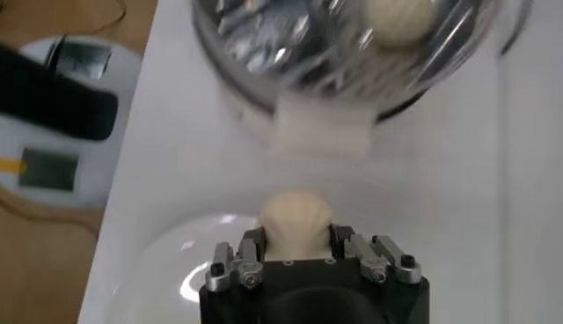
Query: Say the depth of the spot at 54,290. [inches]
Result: 39.5 in, roughly.
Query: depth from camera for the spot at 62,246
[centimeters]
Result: I'd say 103.2 cm.
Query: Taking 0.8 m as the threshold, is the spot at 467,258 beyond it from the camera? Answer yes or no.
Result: No
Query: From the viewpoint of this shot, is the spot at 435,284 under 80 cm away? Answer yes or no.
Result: Yes
